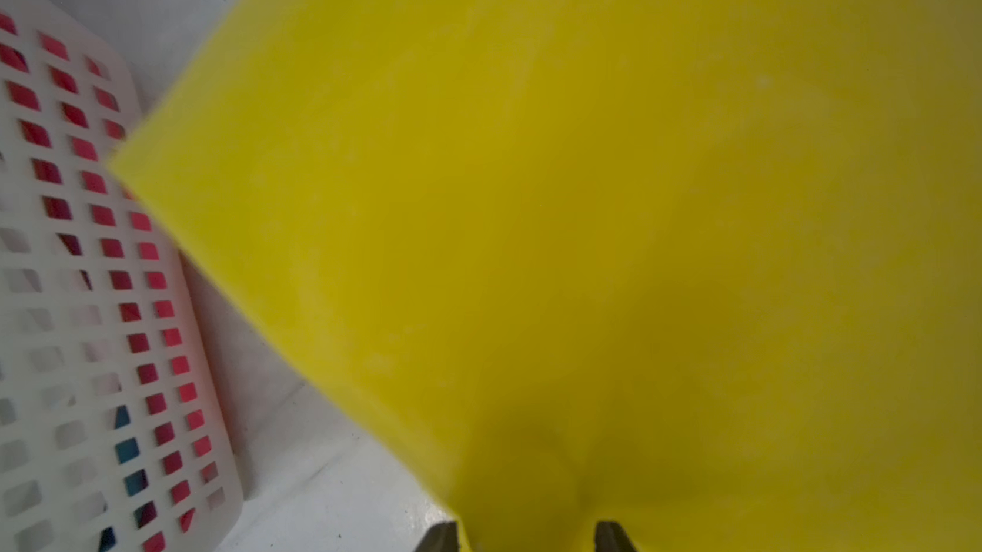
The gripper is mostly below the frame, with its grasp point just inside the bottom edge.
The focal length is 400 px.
the white perforated basket seen at <68, 333> depth along approach from the jaw tips: 4.0 cm
the white perforated basket seen at <68, 333> left/right from fingers: 13.8 cm to the left
fingers-to-white perforated basket seen at <68, 333> vertical offset, gripper frame: 3.2 cm up
